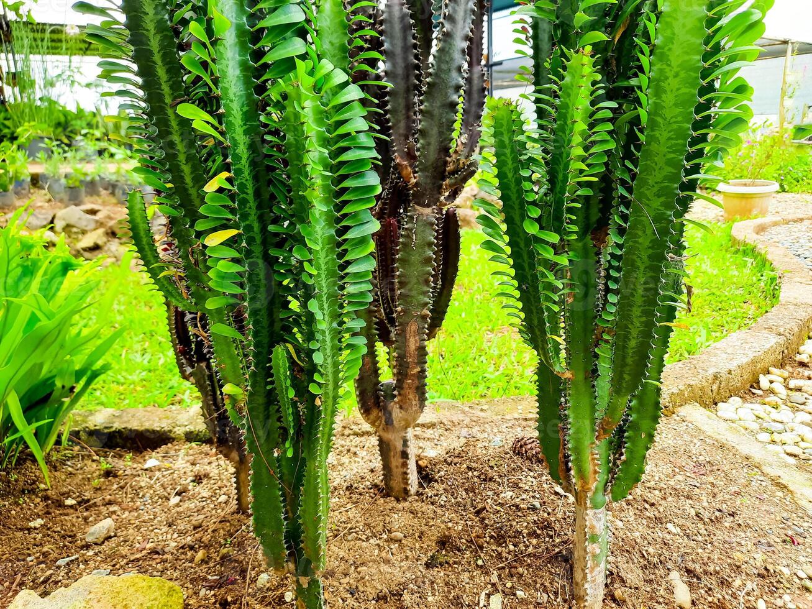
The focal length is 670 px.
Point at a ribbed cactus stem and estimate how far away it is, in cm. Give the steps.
Position in the image: (398, 462)
Endpoints: (393, 428), (402, 498)
Apparent span = √((402 − 393)² + (498 − 428)²) = 71 px
Actual span ≈ 15.0 cm
Distance from the camera = focal length × actual span / apparent span = 670 × 15.0 / 71 = 141.5 cm
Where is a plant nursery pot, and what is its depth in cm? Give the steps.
Position in the image: (747, 197)
Endpoints: (722, 201), (777, 190)
Apparent span = √((777 − 722)² + (201 − 190)²) = 56 px
Actual span ≈ 33.4 cm
Distance from the camera = focal length × actual span / apparent span = 670 × 33.4 / 56 = 399.6 cm
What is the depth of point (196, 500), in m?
1.526
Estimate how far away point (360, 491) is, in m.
1.496
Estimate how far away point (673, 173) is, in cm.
103.0
